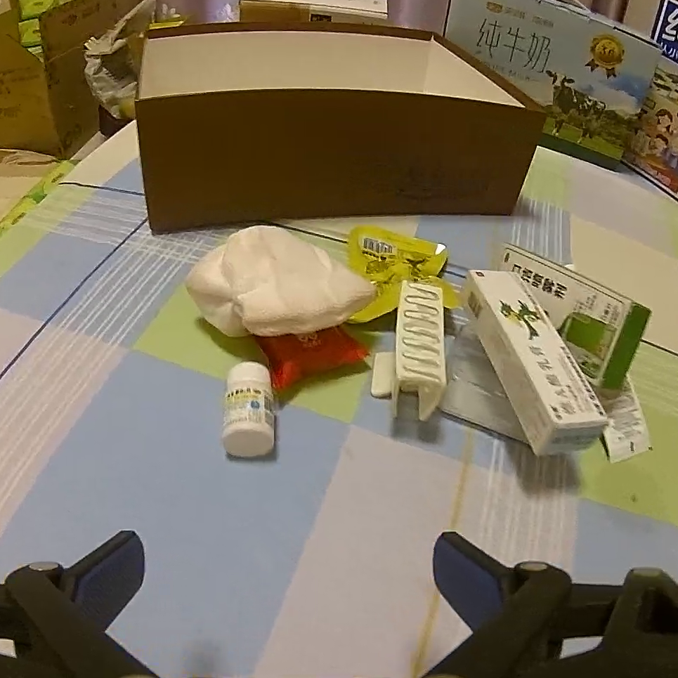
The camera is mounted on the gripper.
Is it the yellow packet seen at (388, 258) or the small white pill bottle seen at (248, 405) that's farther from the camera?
That's the yellow packet.
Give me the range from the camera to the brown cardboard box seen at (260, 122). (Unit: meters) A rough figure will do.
Close to 0.34 m.
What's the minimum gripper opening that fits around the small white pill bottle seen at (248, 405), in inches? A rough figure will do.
I'd say 1 in.
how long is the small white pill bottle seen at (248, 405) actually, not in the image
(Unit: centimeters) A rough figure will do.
About 5 cm, I think.
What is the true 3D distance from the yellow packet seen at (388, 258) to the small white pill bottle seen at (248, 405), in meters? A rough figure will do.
Roughly 0.19 m in a straight line.
